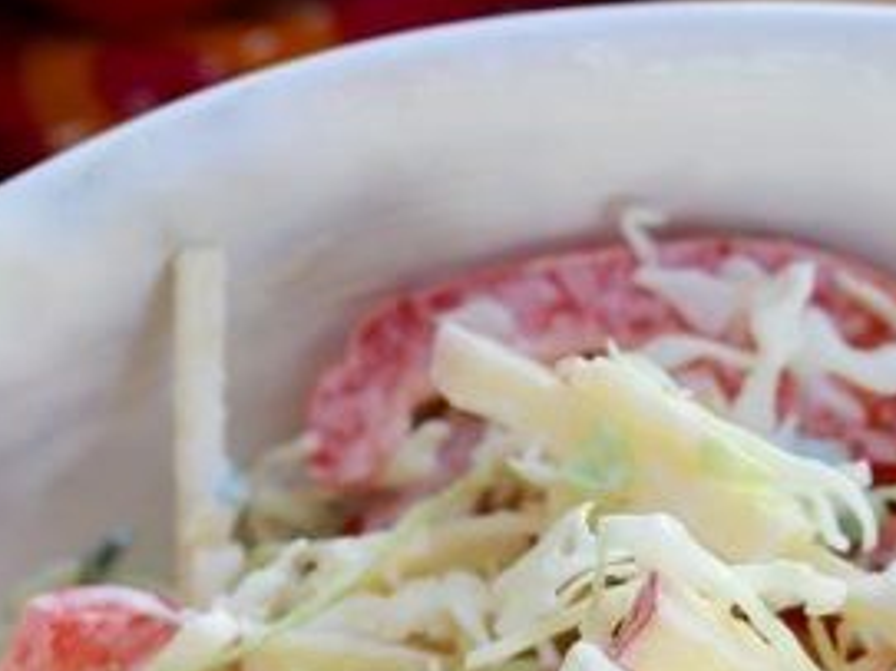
How wide must the gripper open to fit around the apple chunk near (652, 447) (cm)?
-> 1.1 centimetres
How long is the apple chunk near (652, 447) in actual size?
1) 2.2 centimetres
2) 3.8 centimetres
-> 2)
Find the distance between the apple chunk near (652, 447) and the camera.
1) 59.9 centimetres
2) 35.8 centimetres
-> 2)
